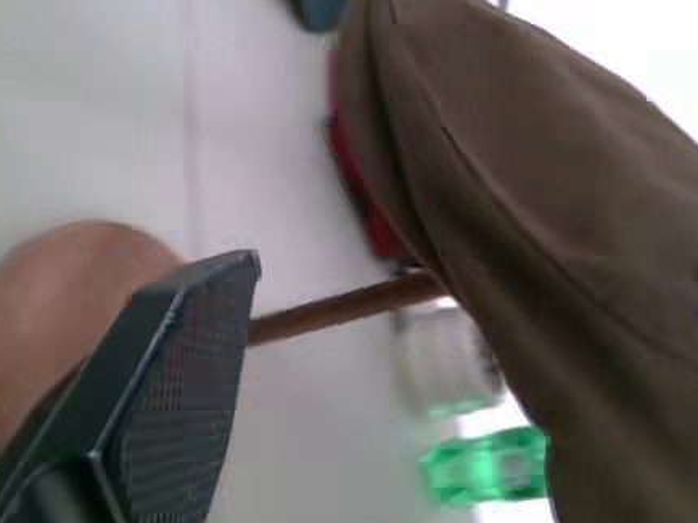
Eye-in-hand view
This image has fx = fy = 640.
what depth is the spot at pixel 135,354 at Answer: The camera is 2.7 inches from the spot at pixel 135,354.
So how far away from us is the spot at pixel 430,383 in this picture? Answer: Looks like 22.8 inches.
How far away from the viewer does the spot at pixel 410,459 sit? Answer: Roughly 22.9 inches from the viewpoint.
